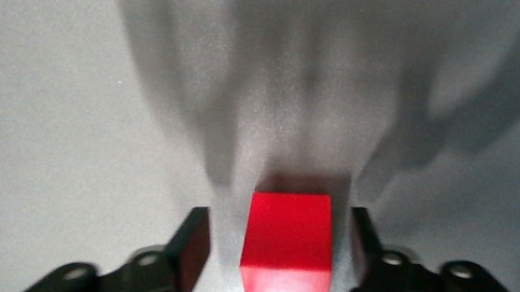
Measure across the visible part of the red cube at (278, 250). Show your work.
Physical size ≈ 3.2 cm
Opposite edges: (242, 249), (332, 253)
Apparent size = √((332 − 242)² + (253 − 249)²) = 90 px
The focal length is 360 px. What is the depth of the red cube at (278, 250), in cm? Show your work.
Distance from the camera = focal length × physical size / apparent size = 360 × 3.2 / 90 = 12.8 cm
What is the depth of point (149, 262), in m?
0.11
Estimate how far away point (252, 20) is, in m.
0.11
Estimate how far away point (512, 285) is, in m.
0.20
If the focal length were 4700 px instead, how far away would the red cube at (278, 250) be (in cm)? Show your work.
Distance from the camera = focal length × physical size / apparent size = 4700 × 3.2 / 90 = 167.1 cm
